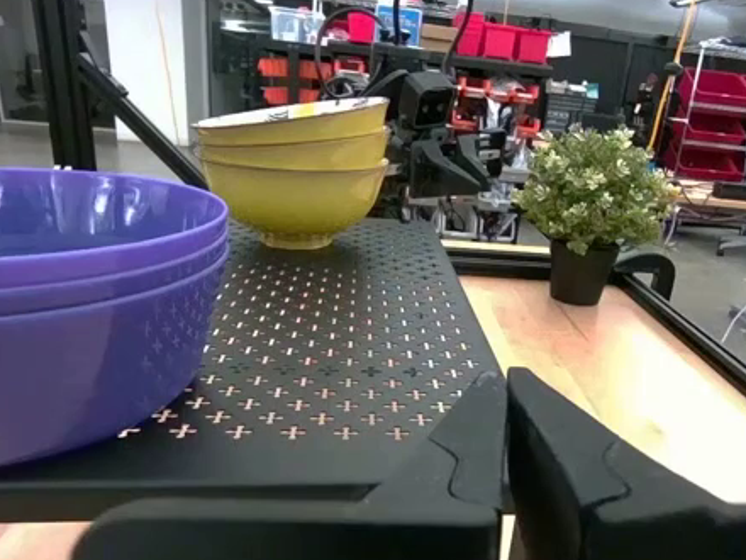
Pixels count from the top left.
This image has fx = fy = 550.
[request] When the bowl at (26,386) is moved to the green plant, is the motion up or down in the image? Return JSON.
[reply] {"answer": "up"}
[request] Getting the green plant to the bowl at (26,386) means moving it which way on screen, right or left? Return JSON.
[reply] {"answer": "left"}
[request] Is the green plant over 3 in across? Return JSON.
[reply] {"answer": true}
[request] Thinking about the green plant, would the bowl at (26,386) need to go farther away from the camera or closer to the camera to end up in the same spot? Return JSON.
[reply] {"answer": "farther"}
